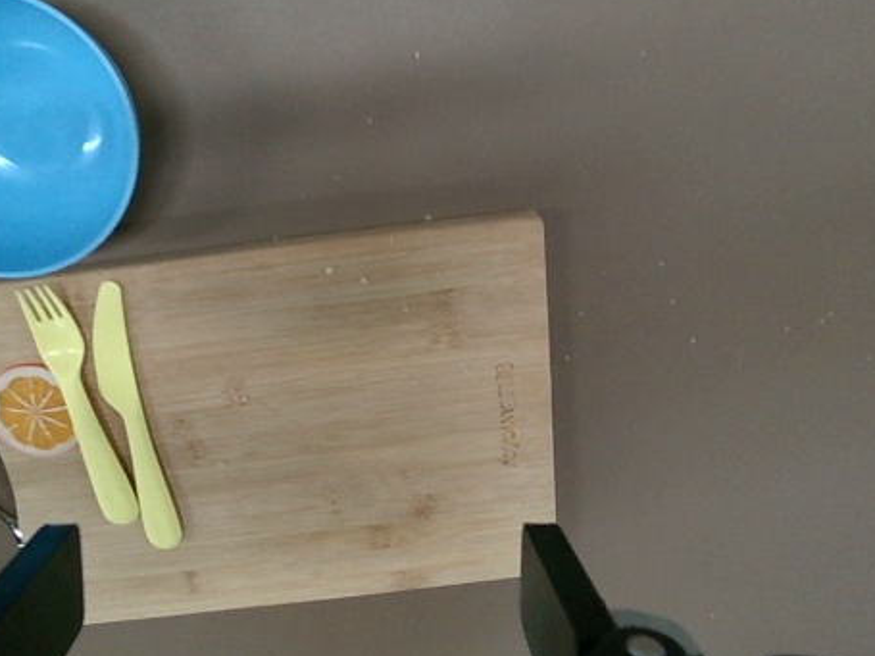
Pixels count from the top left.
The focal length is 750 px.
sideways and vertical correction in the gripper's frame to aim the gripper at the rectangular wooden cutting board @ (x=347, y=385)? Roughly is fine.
It's 1 cm to the right and 3 cm down.
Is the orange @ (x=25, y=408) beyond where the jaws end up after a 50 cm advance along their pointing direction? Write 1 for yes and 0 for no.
0
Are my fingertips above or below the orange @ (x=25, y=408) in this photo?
The fingertips appear below the orange @ (x=25, y=408) in the photo.
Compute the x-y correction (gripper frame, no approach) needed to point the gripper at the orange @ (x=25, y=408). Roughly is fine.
The in-plane displacement from the gripper axis to the orange @ (x=25, y=408) amounts to 18 cm to the left and 5 cm down.
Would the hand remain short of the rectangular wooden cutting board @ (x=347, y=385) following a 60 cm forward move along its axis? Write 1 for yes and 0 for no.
0
